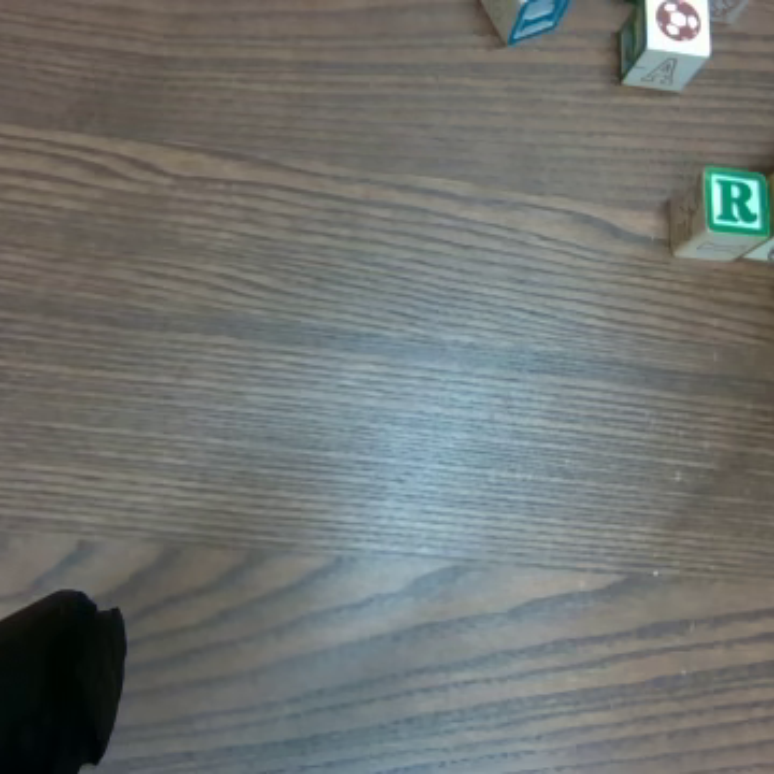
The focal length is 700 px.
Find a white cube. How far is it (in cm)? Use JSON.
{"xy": [665, 33], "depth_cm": 30.6}
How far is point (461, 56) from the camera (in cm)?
32.0
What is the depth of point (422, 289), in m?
0.297
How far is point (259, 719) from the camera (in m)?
0.257
